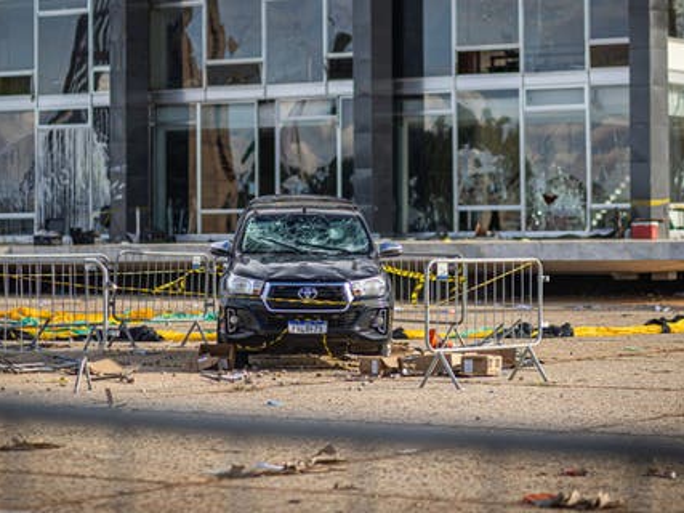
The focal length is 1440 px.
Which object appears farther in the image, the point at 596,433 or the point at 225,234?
the point at 225,234

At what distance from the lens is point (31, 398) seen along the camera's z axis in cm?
1250

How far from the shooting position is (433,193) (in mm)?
37558

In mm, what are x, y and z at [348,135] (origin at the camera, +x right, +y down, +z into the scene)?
(168, -3179, 37941)

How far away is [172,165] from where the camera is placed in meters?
40.4

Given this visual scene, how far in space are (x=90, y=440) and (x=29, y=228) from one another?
38.5 meters

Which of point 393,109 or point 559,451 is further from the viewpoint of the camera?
point 393,109

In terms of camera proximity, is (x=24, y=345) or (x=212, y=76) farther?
(x=212, y=76)

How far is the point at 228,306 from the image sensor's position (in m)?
15.6

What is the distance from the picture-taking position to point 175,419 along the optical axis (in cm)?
324

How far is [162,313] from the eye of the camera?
2043 cm

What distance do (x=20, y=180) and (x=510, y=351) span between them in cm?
2840

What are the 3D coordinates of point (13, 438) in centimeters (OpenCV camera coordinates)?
(-177, 98, 775)

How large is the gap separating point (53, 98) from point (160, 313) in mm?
22534

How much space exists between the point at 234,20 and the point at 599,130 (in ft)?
34.9

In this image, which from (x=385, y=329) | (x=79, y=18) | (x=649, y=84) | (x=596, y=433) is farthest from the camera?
(x=79, y=18)

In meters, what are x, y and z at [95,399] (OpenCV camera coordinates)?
(-2.16, 1.25, 12.61)

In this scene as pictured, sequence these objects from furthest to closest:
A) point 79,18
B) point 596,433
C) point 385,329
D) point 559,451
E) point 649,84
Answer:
point 79,18, point 649,84, point 385,329, point 596,433, point 559,451

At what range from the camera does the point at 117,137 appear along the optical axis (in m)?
39.7

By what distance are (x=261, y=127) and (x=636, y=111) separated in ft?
33.6

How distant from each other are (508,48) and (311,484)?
2958 centimetres

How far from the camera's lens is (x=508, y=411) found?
38.4 ft

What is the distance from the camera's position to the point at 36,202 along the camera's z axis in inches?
1639
